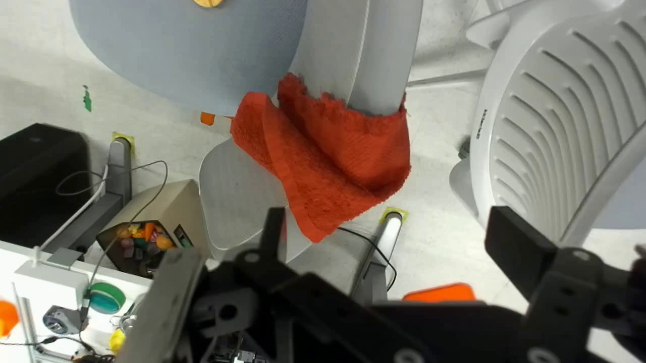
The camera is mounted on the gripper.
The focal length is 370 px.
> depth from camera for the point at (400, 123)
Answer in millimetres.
Its depth is about 335 millimetres.
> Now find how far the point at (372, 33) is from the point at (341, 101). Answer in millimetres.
I get 66 millimetres.
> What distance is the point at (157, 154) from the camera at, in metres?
Depth: 1.420 metres.
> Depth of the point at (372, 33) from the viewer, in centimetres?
Maybe 31.7 centimetres.
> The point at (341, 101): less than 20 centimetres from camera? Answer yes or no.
no
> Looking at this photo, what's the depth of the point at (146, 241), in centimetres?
Looks like 135.8 centimetres.
